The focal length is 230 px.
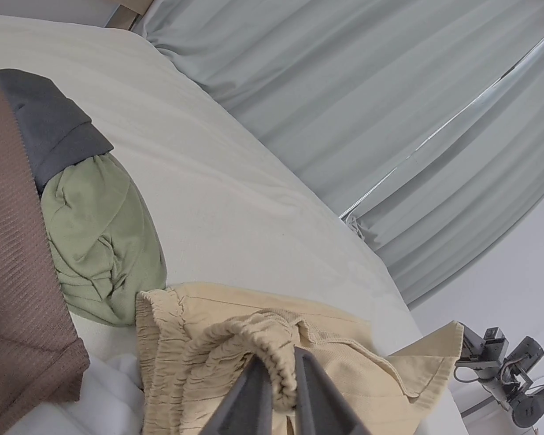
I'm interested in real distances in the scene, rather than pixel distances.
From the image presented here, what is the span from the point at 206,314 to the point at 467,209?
6.267 ft

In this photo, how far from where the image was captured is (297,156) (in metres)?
1.151

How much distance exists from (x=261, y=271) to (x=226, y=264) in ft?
0.212

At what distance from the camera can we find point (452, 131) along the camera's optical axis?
1.052 metres

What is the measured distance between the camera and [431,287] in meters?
1.729

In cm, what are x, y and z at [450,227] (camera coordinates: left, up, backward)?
(-133.4, -6.0, -143.5)

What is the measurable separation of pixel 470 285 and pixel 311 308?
6.941 ft

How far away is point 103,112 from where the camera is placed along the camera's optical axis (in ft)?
0.874

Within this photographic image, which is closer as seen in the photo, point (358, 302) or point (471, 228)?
point (358, 302)

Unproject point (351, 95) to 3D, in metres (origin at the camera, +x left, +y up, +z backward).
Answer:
(-0.370, 0.580, -0.976)

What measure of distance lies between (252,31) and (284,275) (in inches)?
38.93

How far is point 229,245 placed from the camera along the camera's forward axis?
30.5cm

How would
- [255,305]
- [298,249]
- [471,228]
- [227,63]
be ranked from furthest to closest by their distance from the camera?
[471,228] → [227,63] → [298,249] → [255,305]

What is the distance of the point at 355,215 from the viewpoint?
1369 millimetres

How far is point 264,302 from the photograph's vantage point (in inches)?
9.87

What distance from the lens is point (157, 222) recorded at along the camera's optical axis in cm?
23.2

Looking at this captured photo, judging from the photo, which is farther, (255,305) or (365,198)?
(365,198)

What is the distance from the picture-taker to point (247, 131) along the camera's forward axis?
99.2 centimetres

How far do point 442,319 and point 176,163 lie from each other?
89.75 inches

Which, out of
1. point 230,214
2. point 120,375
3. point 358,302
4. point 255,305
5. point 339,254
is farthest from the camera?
point 339,254

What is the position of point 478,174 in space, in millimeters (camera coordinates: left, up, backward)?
(-1392, 314, -1200)

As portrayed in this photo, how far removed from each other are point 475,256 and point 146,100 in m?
2.449

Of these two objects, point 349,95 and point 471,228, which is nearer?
point 349,95
